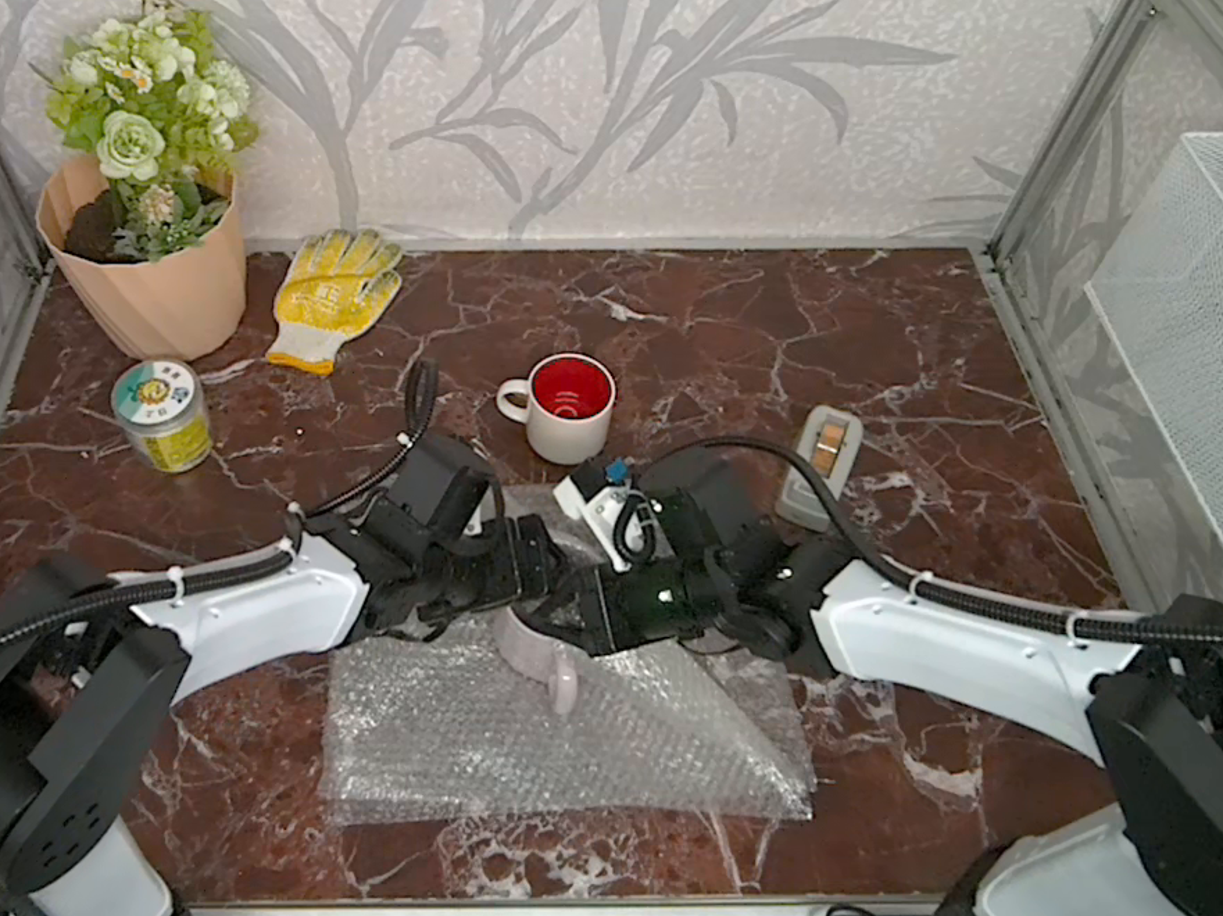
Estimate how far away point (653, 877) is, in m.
0.798
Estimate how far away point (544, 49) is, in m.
1.067
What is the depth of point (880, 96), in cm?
111.8
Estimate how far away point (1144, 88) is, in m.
1.034
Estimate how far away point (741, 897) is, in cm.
79.3
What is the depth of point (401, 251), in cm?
122.6
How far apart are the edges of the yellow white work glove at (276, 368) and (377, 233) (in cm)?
22.2
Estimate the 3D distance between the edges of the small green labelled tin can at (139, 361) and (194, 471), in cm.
12.1
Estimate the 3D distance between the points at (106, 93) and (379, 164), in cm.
34.3
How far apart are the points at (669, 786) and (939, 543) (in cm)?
36.8
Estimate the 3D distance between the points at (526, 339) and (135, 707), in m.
0.736
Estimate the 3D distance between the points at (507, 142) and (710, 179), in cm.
24.9
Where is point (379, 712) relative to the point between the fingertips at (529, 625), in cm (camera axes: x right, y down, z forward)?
-12.5, 8.2, 2.8
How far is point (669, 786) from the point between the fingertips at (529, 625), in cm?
17.1
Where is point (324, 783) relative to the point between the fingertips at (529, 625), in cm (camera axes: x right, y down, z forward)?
-16.8, 12.9, -0.1
